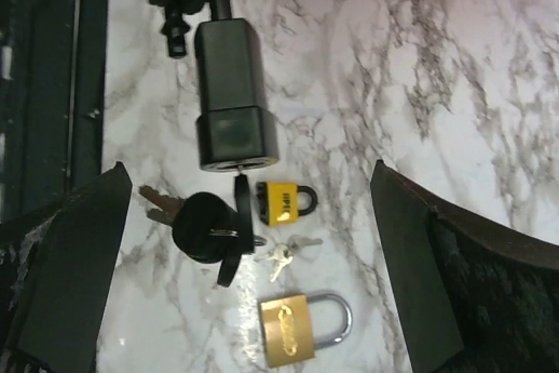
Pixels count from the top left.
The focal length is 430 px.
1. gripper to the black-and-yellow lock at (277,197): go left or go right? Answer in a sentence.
In this image, the black-and-yellow lock at (277,197) sits on the gripper's right.
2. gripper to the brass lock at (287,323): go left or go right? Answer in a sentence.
In this image, the brass lock at (287,323) sits on the gripper's right.
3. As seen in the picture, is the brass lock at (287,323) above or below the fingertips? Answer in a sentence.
In the picture, the brass lock at (287,323) is below the fingertips.
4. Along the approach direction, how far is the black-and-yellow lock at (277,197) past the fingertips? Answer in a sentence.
Projected onto the approach axis, the distance from the fingertips to the black-and-yellow lock at (277,197) comes to 149mm.
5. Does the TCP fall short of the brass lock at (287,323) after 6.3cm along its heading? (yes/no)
No
